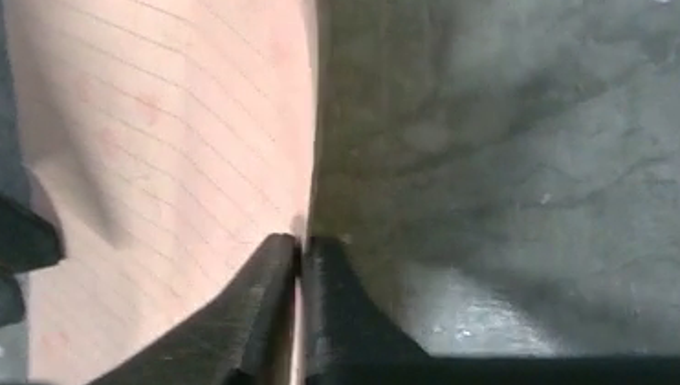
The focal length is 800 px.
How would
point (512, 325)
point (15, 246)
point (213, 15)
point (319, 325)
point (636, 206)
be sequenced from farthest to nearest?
point (15, 246), point (213, 15), point (512, 325), point (636, 206), point (319, 325)

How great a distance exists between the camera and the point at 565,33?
12.6 cm

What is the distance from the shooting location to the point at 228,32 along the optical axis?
0.17m

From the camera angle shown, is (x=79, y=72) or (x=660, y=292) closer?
(x=660, y=292)

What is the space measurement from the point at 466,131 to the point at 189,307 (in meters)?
0.10

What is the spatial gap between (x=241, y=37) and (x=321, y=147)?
0.03m

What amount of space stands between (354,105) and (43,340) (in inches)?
6.65

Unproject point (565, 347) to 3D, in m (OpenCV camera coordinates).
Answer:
(0.039, 0.027, 0.140)

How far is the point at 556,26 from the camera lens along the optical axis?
0.415 ft

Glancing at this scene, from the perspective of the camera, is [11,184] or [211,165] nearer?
[211,165]

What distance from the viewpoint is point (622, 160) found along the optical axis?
12.5 cm

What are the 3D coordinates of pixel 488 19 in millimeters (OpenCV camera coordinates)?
(25, -29, 134)

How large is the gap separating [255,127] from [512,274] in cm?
6.6

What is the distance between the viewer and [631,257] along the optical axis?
128 millimetres

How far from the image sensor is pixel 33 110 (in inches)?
9.36

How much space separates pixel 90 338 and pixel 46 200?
0.148 feet

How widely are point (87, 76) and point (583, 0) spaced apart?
0.467 feet

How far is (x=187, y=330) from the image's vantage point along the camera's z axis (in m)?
0.10

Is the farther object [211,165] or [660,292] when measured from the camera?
[211,165]

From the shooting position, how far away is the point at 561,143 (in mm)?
131

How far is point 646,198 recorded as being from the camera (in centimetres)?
12.4

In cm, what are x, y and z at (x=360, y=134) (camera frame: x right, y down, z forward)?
(0.4, -1.2, 15.8)

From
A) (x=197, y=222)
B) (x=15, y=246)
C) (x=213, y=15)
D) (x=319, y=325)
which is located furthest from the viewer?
(x=15, y=246)
